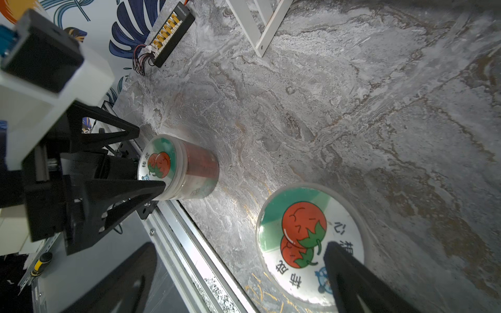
left or right from the fingertips to the tomato seed container at 176,162: left
jaw tip to the lid at 305,218 distance: 2.5 inches
the tomato seed container at 176,162 depth along approach from the gripper tips: 4.9 inches
